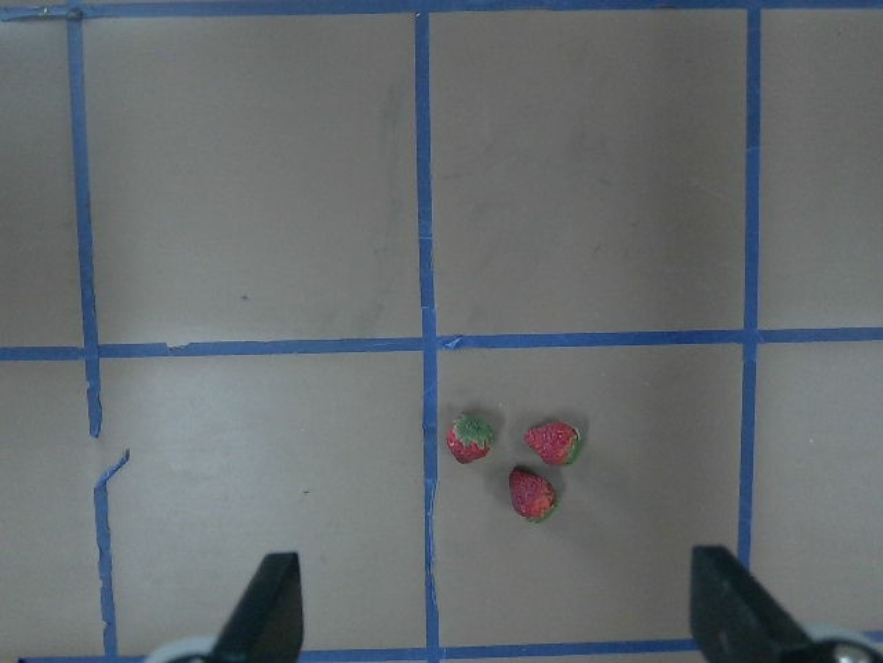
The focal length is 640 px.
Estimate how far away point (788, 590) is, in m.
0.490
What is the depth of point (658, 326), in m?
0.469
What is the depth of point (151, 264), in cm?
45.8
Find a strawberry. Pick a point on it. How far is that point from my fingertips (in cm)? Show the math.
Where the fingertips would meet: pixel (492, 564), depth ≈ 16.0 cm
Strawberry: pixel (471, 438), depth ≈ 44.7 cm
Ahead = object depth − fingertip depth = 44.7 − 16.0 = 28.7 cm
Right of the fingertips ≈ 0.7 cm
Down from the fingertips ≈ 1.5 cm
Distance = √(ahead² + right² + down²) = √(28.7² + 0.7² + 1.5²) = 28.7 cm
